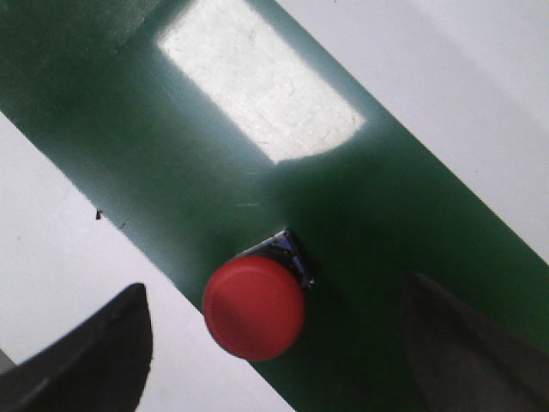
2cm of clearance, enough for the red button? Answer yes or no.
=> no
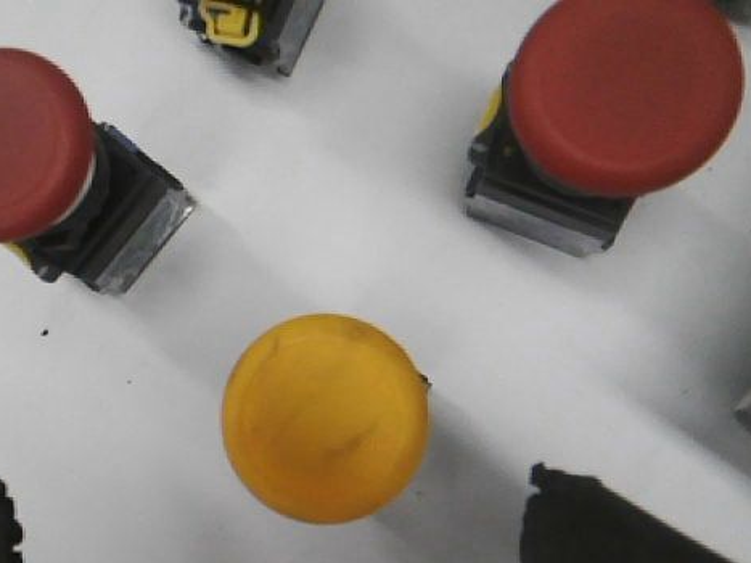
5cm of clearance, enough for the yellow button at pixel (325, 398)? Answer yes or no.
=> yes
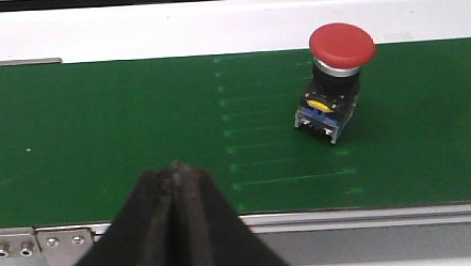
2cm of clearance, enough for the round red button cap at pixel (340, 44)? Answer yes or no.
=> no
